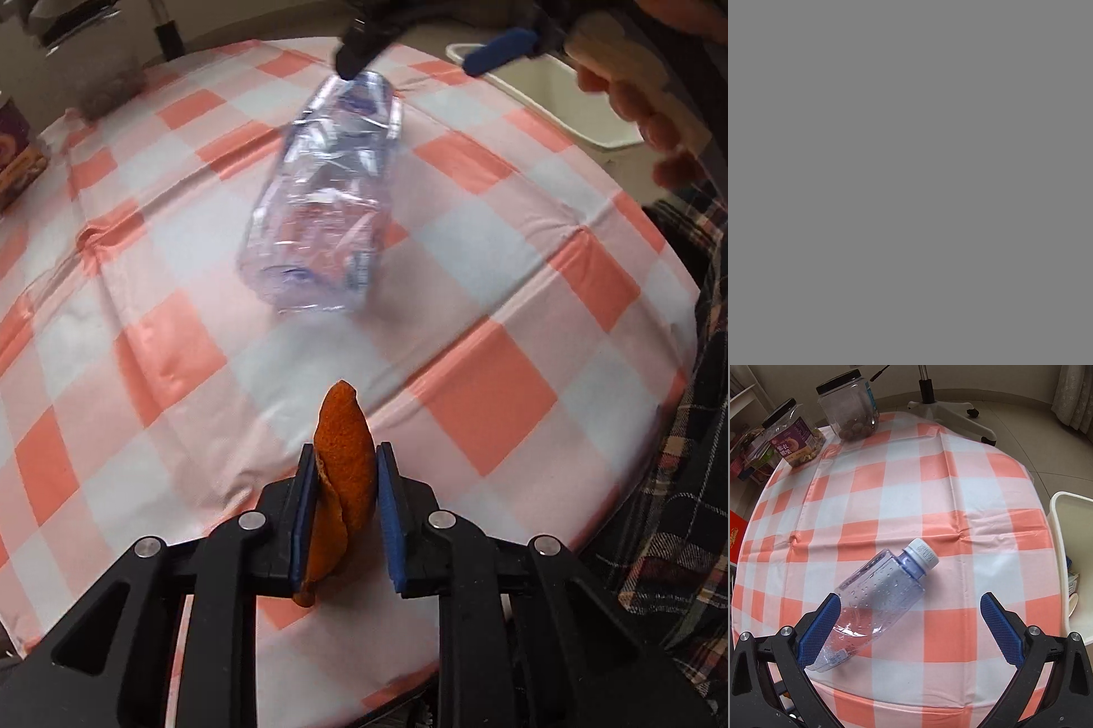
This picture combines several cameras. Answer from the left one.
<question>In terms of depth, which comes first from the camera: the surface at x=156, y=452 or the surface at x=169, y=642?</question>
<answer>The surface at x=169, y=642</answer>
<question>Would the surface at x=314, y=141 be farther from the viewpoint than the surface at x=61, y=309?</question>
<answer>Nope</answer>
<question>If I'm looking through this camera, how far away is the checked tablecloth at x=488, y=403? Roughly is fine. Say it as you would aloud.</question>
<answer>Six inches</answer>
<question>At what distance from the camera does the surface at x=303, y=327 appear? Roughly is fine. Say it as you would aloud.</question>
<answer>Six inches</answer>
<question>What's the range from the camera to the surface at x=535, y=419? Roughly is fine. Say it as you would aloud.</question>
<answer>Six inches</answer>
<question>Please report the distance between the lens and the surface at x=93, y=261. Roughly is fine. Say it as you would aloud.</question>
<answer>Six inches</answer>
